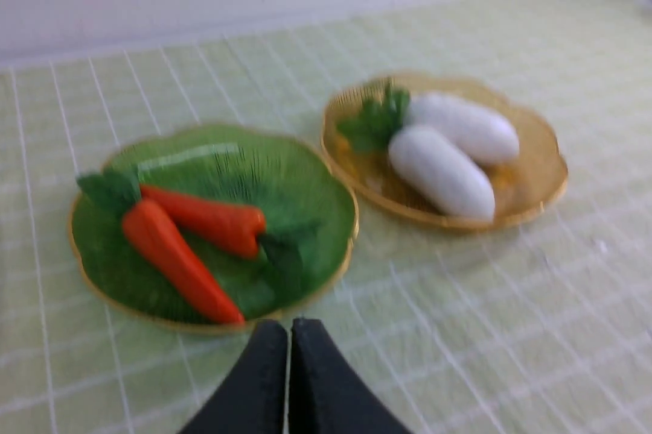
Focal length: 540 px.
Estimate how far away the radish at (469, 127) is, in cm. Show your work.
Physical span ≈ 12.6 cm
Edges: (413, 96), (518, 154)
Span in pixels = sqrt((518 - 413)^2 + (154 - 96)^2) = 120 px
Distance from the camera = focal length * physical span / span in pixels = 540 * 12.6 / 120 = 56.7 cm
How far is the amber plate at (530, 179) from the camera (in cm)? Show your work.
Physical span ≈ 24.6 cm
Edges: (321, 137), (567, 166)
Span in pixels = sqrt((567 - 321)^2 + (166 - 137)^2) = 248 px
Distance from the camera = focal length * physical span / span in pixels = 540 * 24.6 / 248 = 53.6 cm
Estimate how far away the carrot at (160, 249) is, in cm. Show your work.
Physical span ≈ 3.5 cm
Edges: (148, 261), (179, 232)
Span in pixels = sqrt((179 - 148)^2 + (261 - 232)^2) = 42 px
Distance from the camera = focal length * physical span / span in pixels = 540 * 3.5 / 42 = 45.0 cm
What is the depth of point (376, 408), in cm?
8.1
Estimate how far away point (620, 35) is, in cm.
84.1
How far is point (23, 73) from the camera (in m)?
0.695
